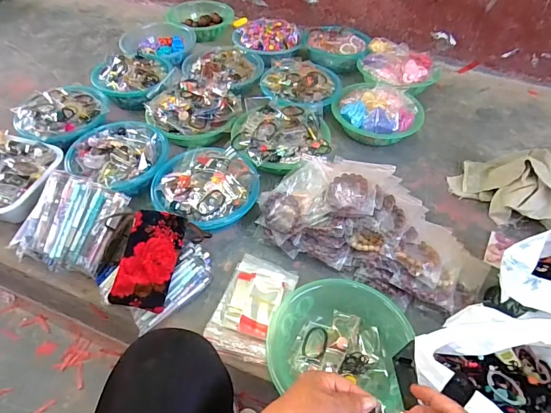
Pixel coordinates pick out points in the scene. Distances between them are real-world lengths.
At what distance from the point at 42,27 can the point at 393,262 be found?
5.002 ft

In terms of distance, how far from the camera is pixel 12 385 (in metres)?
0.799

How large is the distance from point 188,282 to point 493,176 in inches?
29.30

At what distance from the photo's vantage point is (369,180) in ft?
2.406

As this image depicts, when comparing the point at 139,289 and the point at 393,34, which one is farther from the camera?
the point at 393,34

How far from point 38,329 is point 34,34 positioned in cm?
109.6

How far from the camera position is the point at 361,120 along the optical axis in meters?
0.979

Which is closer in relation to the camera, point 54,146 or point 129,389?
point 129,389

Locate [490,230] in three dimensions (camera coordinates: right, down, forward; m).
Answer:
(0.477, 0.054, 0.856)

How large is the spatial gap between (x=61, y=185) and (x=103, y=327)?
1.163 ft

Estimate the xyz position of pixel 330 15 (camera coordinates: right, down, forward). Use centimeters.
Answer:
(19.7, -68.4, 137.7)

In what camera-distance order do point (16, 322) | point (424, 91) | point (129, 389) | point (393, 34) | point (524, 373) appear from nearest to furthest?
1. point (129, 389)
2. point (524, 373)
3. point (16, 322)
4. point (424, 91)
5. point (393, 34)

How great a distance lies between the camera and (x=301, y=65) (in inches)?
44.65

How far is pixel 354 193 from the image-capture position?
0.718 meters

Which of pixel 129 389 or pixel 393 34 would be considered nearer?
pixel 129 389

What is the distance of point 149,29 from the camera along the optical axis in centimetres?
131.0

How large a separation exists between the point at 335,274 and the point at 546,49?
107.0 cm

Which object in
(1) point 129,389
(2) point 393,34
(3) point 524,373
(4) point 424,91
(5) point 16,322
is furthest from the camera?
(2) point 393,34

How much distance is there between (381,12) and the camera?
52.63 inches

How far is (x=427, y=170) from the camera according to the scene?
0.978 meters

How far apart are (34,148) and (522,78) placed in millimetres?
1488

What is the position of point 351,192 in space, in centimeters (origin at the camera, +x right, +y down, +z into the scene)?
(14.3, -2.6, 72.2)

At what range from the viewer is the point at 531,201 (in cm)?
83.5
